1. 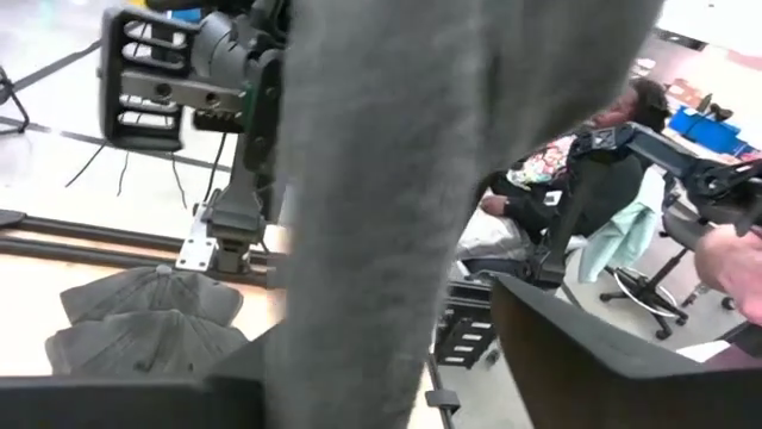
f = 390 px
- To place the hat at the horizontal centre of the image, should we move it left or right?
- Right.
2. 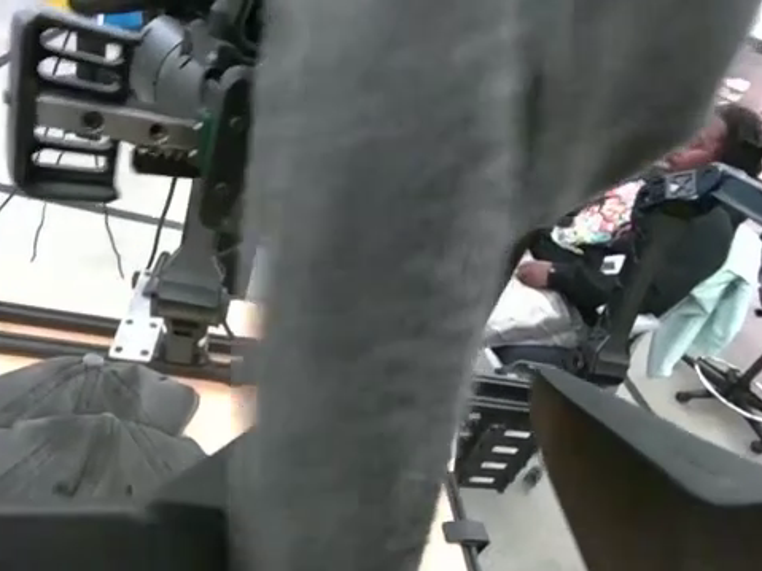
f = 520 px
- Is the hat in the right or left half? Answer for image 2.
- Left.
